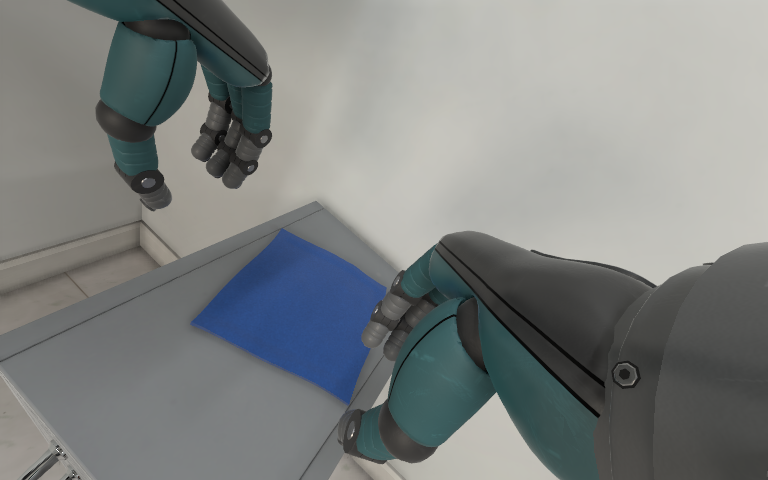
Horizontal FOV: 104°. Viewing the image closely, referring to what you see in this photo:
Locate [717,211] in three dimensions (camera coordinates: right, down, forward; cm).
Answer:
(34.5, -2.9, 31.1)

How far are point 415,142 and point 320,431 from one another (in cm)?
37.3

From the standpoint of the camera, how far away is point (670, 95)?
294 millimetres

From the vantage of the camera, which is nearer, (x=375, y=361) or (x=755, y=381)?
(x=755, y=381)

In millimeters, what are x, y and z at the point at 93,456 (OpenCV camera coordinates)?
(-211, 157, 218)

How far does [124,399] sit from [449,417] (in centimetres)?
29.3

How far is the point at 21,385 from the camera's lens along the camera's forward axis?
0.225 m

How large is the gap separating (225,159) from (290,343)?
212 mm

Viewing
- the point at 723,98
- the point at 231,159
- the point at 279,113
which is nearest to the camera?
the point at 231,159

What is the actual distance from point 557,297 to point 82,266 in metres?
1.194

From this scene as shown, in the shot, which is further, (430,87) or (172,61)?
(430,87)

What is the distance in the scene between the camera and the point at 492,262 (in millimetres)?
91

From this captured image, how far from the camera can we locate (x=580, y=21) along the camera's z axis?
11.97 inches

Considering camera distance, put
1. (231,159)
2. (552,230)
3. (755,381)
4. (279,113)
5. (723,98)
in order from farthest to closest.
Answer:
(279,113)
(552,230)
(723,98)
(231,159)
(755,381)

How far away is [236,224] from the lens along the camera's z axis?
0.708 m

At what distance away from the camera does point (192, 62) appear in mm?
135

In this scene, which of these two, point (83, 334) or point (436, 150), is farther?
point (436, 150)

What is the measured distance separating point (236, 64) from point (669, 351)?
0.195 m

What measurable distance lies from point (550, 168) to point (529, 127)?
0.056m

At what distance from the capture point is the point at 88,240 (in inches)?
32.23

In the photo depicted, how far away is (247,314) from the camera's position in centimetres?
34.0

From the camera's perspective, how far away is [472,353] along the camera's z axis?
8.2 centimetres

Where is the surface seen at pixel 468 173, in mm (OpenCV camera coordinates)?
(116, -92, 413)
